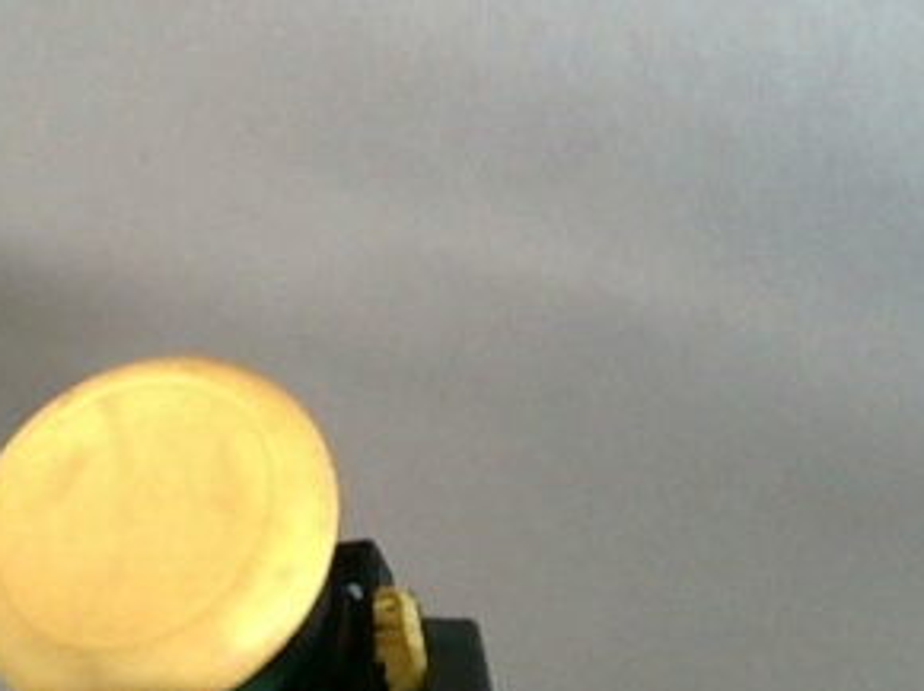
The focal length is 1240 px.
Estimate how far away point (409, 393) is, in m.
0.29
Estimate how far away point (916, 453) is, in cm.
31.6
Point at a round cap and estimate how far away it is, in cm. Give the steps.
Pixel: (151, 533)
Opposite edges: (7, 682), (291, 398)
Size in the image = √((291 - 7)² + (682 - 398)²) = 402 px
True size ≈ 3.7 cm
Depth = focal length · true size / size in the image = 1240 · 3.7 / 402 = 11.4 cm
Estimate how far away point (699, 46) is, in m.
0.27
